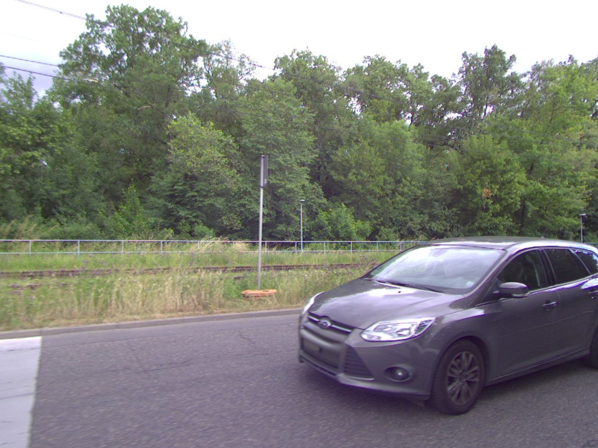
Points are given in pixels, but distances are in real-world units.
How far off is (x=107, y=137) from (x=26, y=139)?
16.8 meters

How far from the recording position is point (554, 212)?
44370 mm

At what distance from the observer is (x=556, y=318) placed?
439 centimetres

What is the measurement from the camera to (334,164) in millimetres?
37271

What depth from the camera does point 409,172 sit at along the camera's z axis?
37901 mm

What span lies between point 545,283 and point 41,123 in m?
28.2

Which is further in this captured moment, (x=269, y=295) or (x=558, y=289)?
(x=269, y=295)

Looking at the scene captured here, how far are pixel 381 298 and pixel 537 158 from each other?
4054 centimetres

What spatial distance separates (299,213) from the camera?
95.4 feet

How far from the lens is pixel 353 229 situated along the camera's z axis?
1273 inches

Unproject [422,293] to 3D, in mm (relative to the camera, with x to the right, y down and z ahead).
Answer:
(1121, 615, 3780)

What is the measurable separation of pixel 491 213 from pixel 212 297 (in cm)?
3753

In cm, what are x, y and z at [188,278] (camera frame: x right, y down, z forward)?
(-215, 101, 779)

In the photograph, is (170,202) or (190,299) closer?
(190,299)

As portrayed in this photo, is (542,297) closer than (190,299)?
Yes

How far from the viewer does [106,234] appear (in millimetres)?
24799

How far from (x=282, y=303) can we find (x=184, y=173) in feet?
77.3

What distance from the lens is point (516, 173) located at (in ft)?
116

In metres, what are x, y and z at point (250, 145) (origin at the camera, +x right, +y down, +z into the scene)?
(-3.98, -6.17, 33.26)

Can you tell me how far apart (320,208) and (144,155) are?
795 inches

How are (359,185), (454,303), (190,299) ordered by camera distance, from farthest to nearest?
(359,185), (190,299), (454,303)

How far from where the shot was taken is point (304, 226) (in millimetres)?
30842

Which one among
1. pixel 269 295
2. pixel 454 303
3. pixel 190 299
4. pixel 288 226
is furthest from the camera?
pixel 288 226
